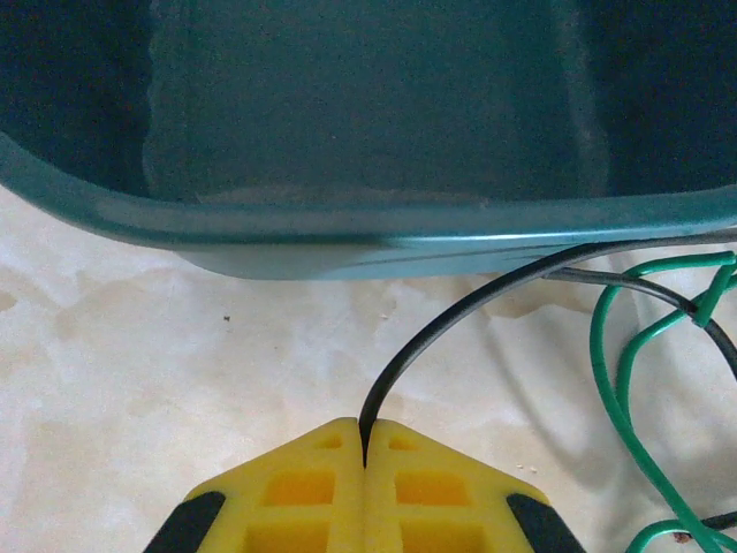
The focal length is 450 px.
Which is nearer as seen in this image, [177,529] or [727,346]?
[177,529]

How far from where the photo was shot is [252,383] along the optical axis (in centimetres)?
11.9

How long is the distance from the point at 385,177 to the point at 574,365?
0.250 feet

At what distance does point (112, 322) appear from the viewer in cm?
12.0

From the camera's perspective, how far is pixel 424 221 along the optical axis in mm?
62

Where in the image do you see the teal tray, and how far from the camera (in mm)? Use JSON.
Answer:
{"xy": [346, 236], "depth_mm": 62}

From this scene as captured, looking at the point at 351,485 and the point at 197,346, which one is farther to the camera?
the point at 197,346

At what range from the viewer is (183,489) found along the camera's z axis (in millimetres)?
111

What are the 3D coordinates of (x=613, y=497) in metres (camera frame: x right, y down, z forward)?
(0.067, 0.057, 0.119)

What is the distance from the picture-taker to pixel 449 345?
0.412 feet

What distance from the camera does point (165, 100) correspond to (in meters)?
0.133

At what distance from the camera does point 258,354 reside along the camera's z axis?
12.1cm

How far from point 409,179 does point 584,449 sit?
9.0cm

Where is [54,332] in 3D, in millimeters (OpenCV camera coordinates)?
(-81, 14, 118)

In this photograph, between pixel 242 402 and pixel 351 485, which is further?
pixel 242 402

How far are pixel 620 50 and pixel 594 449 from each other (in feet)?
0.378

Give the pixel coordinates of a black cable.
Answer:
(455,313)

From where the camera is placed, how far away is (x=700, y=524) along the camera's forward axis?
11.5 cm

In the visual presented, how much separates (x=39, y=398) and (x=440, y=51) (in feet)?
0.503
